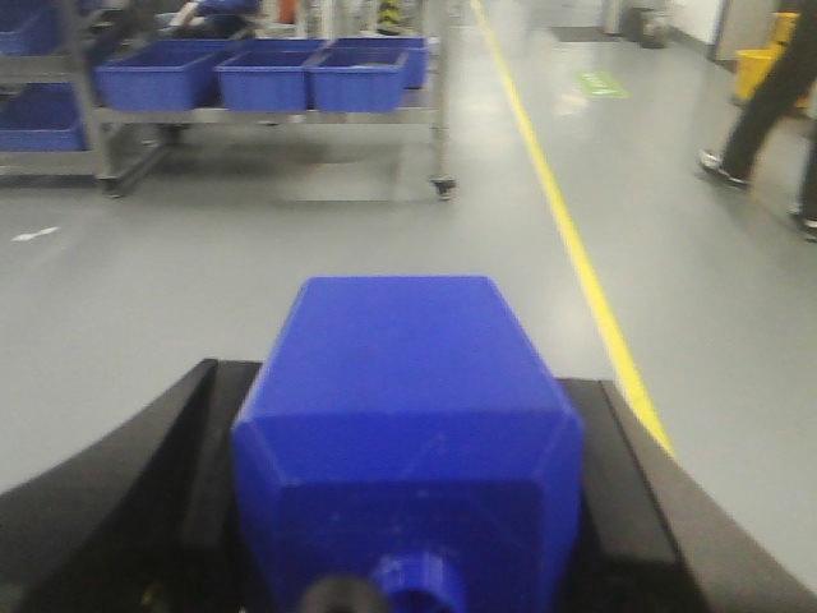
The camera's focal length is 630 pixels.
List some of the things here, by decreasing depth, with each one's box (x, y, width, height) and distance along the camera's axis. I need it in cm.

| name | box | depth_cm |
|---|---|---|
| blue plastic bin | [0, 83, 86, 69] | 276.4 |
| metal cart | [0, 0, 456, 199] | 272.4 |
| blue plastic bin | [96, 40, 139, 71] | 243.5 |
| blue plastic bin | [216, 51, 97, 61] | 240.4 |
| blue plastic bin | [308, 49, 98, 63] | 238.6 |

